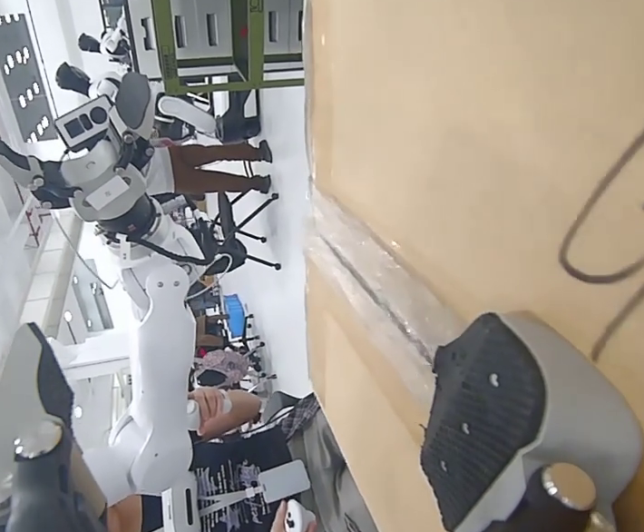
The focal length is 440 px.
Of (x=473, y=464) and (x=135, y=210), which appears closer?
(x=473, y=464)

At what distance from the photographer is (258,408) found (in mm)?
1117

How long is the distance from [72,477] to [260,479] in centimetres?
107.6

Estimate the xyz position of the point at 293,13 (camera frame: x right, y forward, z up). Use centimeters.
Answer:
(-12.8, 187.2, 104.8)

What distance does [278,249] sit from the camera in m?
3.448

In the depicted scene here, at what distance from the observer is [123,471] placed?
562mm

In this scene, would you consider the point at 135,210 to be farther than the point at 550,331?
Yes

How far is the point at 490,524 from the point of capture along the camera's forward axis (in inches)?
2.53

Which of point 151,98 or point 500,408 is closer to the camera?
point 500,408

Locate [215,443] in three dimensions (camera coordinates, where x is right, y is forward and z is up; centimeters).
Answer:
(-28.1, 106.0, -46.3)

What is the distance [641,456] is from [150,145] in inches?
16.12

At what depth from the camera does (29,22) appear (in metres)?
5.169

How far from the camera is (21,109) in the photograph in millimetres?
5517

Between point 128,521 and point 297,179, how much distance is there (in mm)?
2217

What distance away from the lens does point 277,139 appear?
308.5cm

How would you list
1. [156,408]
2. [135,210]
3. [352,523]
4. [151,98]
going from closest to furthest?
[151,98] → [135,210] → [156,408] → [352,523]

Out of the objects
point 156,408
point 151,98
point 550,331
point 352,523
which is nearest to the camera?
point 550,331

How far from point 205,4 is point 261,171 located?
1.901 metres

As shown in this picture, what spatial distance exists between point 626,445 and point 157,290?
473 mm

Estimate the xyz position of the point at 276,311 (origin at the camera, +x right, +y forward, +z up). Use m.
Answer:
(-0.429, 3.762, -0.419)

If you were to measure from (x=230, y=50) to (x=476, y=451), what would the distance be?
202.4 centimetres

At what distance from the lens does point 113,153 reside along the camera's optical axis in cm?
38.2

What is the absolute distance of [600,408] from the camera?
7.4 cm
